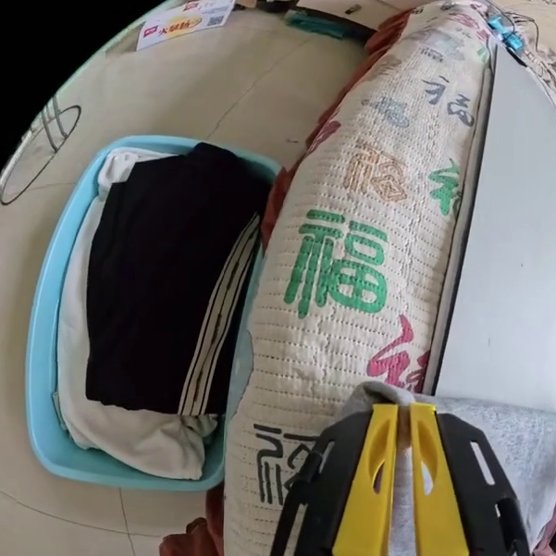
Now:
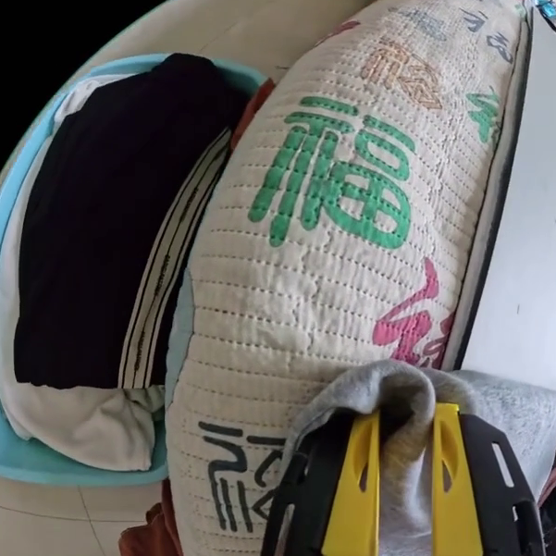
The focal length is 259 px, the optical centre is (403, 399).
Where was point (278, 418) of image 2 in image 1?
[304, 423]
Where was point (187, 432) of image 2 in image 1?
[245, 431]
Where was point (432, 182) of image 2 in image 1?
[403, 259]
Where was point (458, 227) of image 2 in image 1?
[427, 288]
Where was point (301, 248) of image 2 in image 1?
[316, 318]
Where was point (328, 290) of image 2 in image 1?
[335, 343]
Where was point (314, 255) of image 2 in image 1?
[324, 322]
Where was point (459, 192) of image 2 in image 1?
[426, 262]
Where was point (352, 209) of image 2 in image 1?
[346, 291]
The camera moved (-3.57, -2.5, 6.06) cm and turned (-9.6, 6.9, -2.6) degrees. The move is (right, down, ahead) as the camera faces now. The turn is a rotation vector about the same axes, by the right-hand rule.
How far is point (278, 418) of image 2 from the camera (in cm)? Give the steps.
Match in image 1: (304, 423)
Lens distortion: too large to triangulate
Depth ≈ 11.0 cm
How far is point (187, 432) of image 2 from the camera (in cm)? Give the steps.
Match in image 1: (245, 431)
Lens distortion: too large to triangulate
Depth ≈ 9.7 cm
